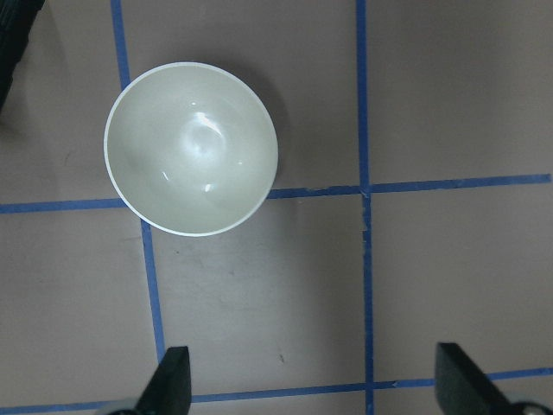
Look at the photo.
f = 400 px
by how far is the bowl at column 191, row 150 above or below the gripper axis in the wrist cam image
I need it in inches.
3.5 in up
Relative to the gripper, how far over to the left or right is the bowl at column 191, row 150? I need it in inches.
4.1 in to the left
